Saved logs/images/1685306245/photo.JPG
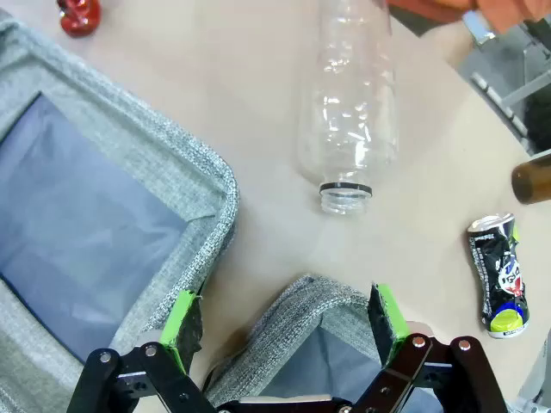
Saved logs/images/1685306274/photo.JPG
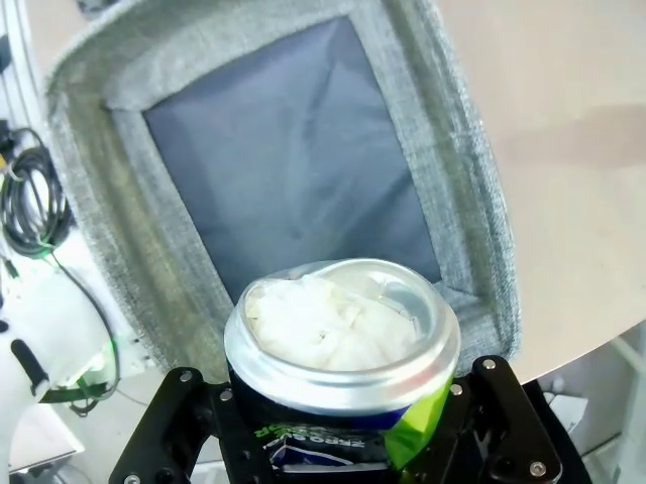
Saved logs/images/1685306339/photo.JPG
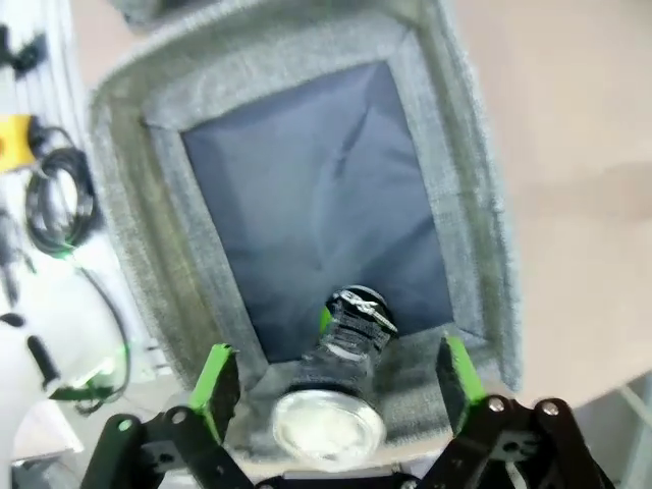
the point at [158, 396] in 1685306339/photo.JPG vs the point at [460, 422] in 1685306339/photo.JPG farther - The point at [158, 396] in 1685306339/photo.JPG
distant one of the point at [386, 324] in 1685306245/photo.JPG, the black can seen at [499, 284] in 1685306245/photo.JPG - The black can seen at [499, 284] in 1685306245/photo.JPG
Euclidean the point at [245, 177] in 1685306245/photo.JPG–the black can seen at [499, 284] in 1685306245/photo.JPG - 27.8 cm
